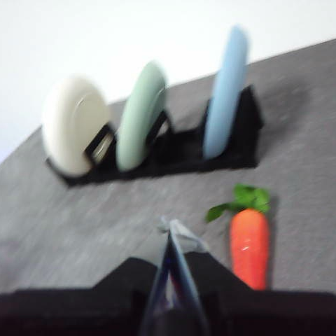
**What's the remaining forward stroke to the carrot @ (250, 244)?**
16.9 centimeters more.

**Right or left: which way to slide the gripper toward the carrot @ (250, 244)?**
That's right.

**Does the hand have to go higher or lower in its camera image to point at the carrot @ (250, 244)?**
Move the hand down.

